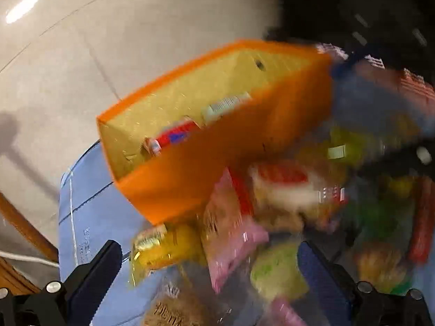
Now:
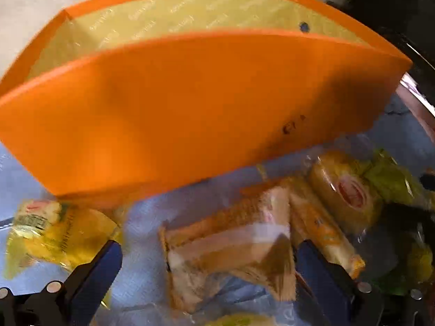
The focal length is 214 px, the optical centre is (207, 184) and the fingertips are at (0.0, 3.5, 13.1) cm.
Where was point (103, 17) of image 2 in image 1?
[127, 116]
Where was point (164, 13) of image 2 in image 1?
[165, 99]
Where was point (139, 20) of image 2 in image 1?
[151, 110]
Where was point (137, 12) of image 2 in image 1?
[147, 105]
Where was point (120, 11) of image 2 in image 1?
[136, 108]
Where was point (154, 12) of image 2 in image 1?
[158, 101]
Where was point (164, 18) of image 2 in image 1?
[166, 103]
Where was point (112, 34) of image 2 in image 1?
[137, 125]
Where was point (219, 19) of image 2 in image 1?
[201, 87]
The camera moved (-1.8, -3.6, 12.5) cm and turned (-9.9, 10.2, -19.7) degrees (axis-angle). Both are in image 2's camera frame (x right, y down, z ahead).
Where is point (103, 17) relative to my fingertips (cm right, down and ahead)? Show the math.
In image 1: (127, 116)
Lens distortion: too large to triangulate
Depth by eye ≈ 16.5 cm
Right of the camera ≈ -11.8 cm
Down from the camera ≈ -18.9 cm
Offset = (right, down, depth) - fingertips = (-11.8, -18.9, 16.5) - (0.0, 3.5, 13.1) = (-11.8, -22.4, 3.4) cm
Would the fingertips close on that exact spot? no
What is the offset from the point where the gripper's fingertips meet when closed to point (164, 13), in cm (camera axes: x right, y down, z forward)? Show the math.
In image 1: (165, 99)
Lens distortion: too large to triangulate
Depth by eye ≈ 19.1 cm
Right of the camera ≈ -5.1 cm
Down from the camera ≈ -20.5 cm
Offset = (right, down, depth) - fingertips = (-5.1, -20.5, 19.1) - (0.0, 3.5, 13.1) = (-5.1, -24.0, 6.0) cm
Would the fingertips close on that exact spot? no
